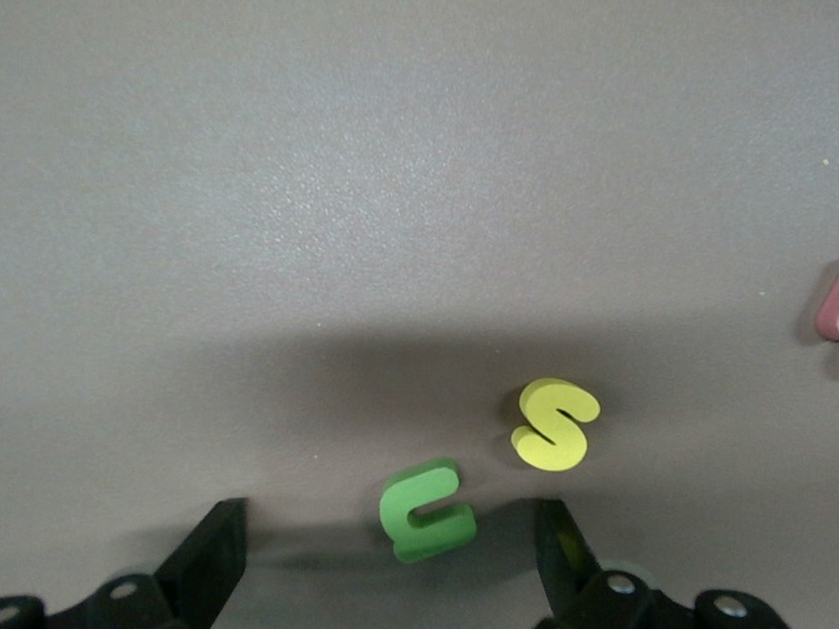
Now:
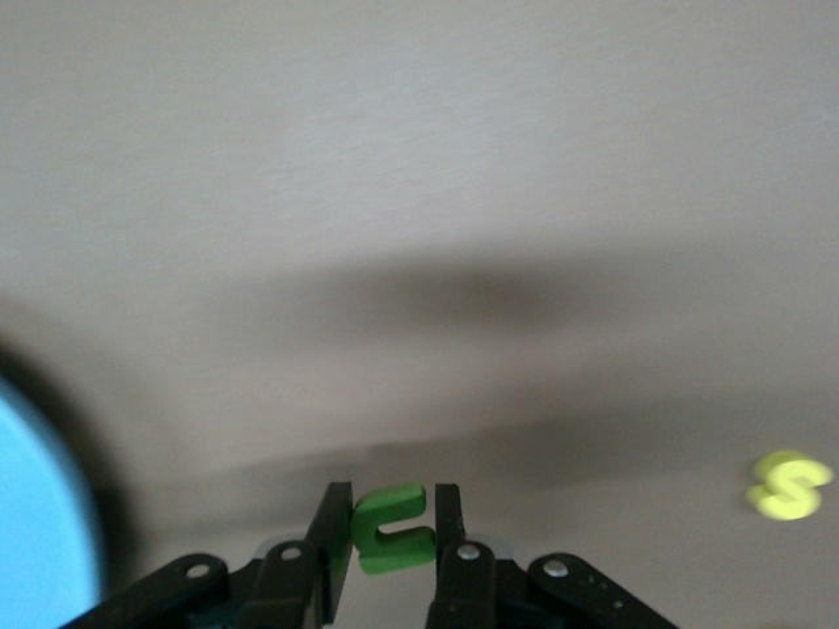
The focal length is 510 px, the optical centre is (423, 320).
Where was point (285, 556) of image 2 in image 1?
on the gripper
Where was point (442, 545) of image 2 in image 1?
on the gripper
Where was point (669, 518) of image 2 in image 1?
[404, 472]
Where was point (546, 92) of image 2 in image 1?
out of view
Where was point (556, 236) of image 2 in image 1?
[236, 69]
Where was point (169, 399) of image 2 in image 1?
out of view
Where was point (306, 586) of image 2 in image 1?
on the gripper
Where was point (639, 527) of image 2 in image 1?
[364, 484]
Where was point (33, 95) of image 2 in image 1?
out of view
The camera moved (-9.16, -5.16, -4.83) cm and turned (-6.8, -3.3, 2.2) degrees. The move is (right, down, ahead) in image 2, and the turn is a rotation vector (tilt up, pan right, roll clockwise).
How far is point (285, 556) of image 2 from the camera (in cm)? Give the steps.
Same point in image 1: it moves with the camera, so can't triangulate
Estimated depth: about 11.6 cm
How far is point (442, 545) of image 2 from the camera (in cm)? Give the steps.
Same point in image 1: it moves with the camera, so can't triangulate
Estimated depth: about 12.3 cm
